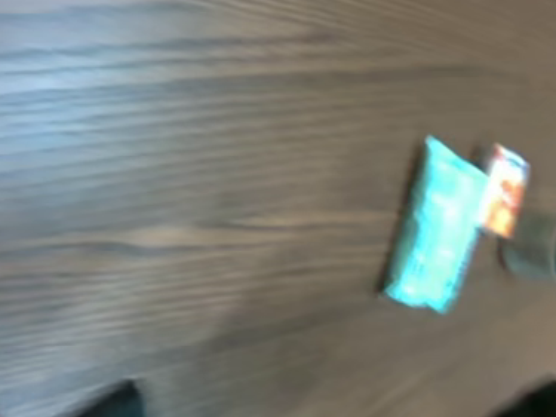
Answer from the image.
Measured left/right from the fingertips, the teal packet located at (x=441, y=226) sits 0.083 m to the right.
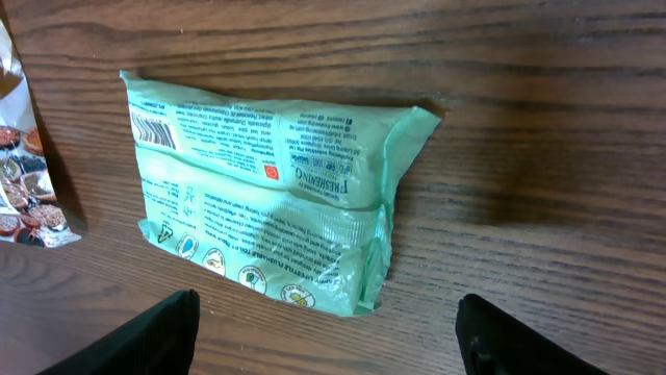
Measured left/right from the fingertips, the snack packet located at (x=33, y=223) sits 0.183 m to the left.
